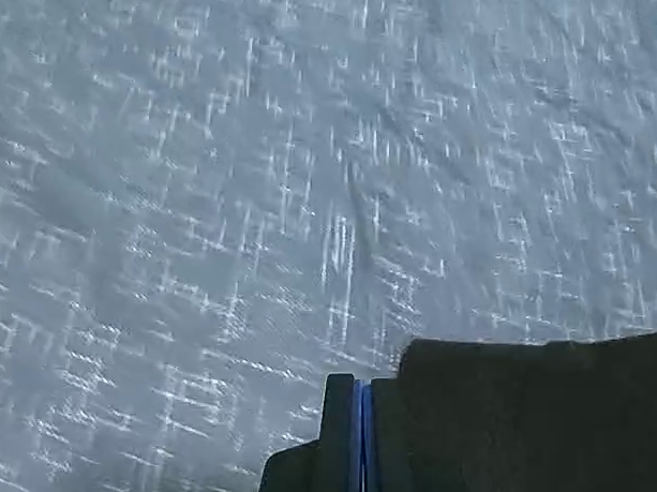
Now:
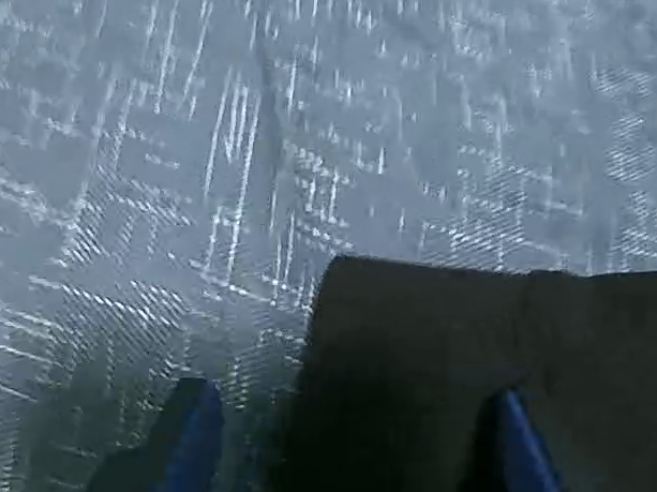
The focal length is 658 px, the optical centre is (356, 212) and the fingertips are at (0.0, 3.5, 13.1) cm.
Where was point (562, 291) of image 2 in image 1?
[570, 353]
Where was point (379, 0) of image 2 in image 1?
[432, 146]
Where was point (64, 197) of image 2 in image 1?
[222, 294]
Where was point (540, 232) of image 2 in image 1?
[555, 314]
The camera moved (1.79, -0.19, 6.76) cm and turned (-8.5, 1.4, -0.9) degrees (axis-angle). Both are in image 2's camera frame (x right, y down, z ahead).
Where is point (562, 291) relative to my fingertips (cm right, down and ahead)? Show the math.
In image 1: (570, 353)
Lens distortion: too large to triangulate
Depth ≈ 15.7 cm
Right of the camera ≈ 5.1 cm
Down from the camera ≈ 1.9 cm
From the fingertips = (right, down, depth) - fingertips = (5.1, 1.9, 15.7) - (0.0, 3.5, 13.1) = (5.1, -1.6, 2.6) cm
Between the fingers? no
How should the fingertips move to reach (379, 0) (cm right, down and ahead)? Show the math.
In image 1: (432, 146)
Lens distortion: too large to triangulate
Depth ≈ 18.2 cm
Right of the camera ≈ 0.7 cm
Down from the camera ≈ -6.1 cm
From the fingertips = (right, down, depth) - fingertips = (0.7, -6.1, 18.2) - (0.0, 3.5, 13.1) = (0.7, -9.6, 5.1) cm
Between the fingers? no
